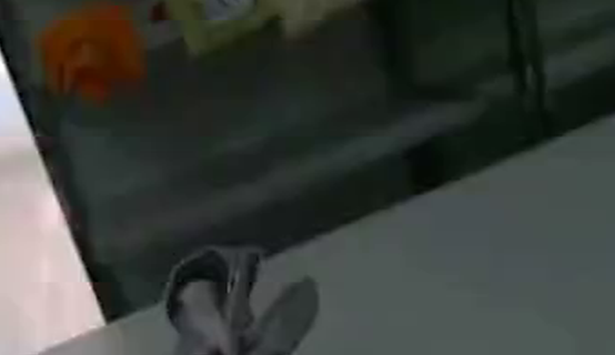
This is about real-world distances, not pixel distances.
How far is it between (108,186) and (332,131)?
571 mm

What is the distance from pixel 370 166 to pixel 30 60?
0.956 m

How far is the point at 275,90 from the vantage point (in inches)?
63.23

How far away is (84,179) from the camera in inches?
56.50

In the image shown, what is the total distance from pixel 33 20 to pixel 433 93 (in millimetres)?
1002

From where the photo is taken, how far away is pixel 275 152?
1.450 m

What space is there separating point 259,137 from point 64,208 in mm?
702

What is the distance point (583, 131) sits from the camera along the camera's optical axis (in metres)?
0.806

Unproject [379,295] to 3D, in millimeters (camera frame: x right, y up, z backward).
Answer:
(59, -102, -527)

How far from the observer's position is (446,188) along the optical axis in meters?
0.740

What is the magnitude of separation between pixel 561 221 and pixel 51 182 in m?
0.769

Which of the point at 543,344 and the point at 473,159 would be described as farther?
the point at 473,159

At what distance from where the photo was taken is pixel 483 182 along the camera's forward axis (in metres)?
0.728

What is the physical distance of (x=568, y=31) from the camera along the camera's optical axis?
194.0cm

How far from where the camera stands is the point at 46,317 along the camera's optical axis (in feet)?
5.329

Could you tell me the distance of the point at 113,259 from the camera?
1.125 meters

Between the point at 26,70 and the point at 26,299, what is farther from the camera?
the point at 26,299

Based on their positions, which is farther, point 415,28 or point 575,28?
point 575,28

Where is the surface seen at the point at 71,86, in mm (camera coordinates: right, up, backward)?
(-431, 168, -1057)

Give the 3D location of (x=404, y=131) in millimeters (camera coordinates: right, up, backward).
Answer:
(199, 94, -1340)

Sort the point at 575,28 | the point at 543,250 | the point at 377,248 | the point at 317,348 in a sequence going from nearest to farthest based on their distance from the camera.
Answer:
the point at 317,348 < the point at 543,250 < the point at 377,248 < the point at 575,28

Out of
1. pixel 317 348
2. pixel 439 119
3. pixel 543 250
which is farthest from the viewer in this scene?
pixel 439 119

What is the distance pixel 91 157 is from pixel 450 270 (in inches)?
44.01
